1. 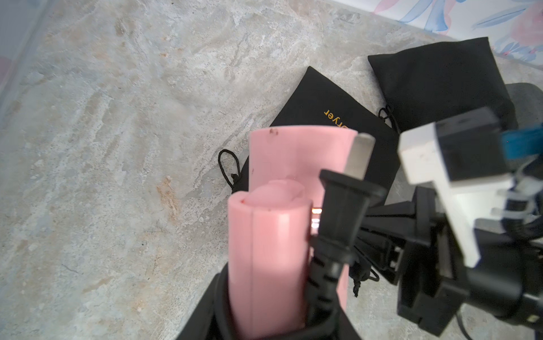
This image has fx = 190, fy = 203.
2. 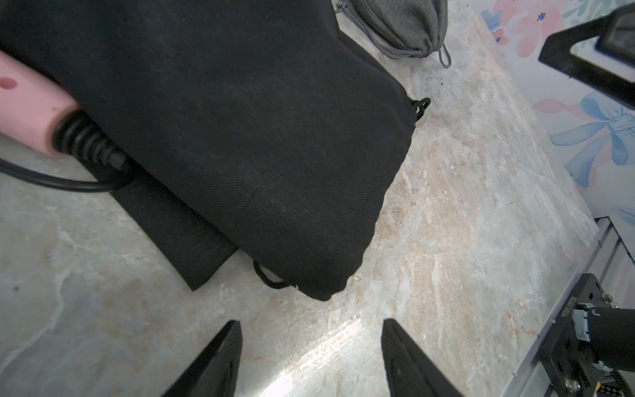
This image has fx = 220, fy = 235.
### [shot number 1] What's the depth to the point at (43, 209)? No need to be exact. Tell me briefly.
Depth: 8 inches.

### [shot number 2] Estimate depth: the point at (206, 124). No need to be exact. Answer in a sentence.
It's 4 inches away.

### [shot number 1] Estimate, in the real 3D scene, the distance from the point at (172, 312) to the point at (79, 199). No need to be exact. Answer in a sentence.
It's about 6 inches.

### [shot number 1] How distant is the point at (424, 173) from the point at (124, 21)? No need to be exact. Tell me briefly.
Best guess: 17 inches.

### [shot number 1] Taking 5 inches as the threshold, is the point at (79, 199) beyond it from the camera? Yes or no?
Yes.

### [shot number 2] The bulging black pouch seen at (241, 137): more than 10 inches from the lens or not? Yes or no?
No.

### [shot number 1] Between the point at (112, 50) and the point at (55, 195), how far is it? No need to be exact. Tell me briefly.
approx 8 inches

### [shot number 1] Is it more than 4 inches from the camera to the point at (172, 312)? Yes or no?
Yes.

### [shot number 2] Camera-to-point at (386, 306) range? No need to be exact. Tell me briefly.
Roughly 7 inches from the viewpoint.

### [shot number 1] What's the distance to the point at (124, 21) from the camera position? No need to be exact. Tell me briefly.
11 inches.

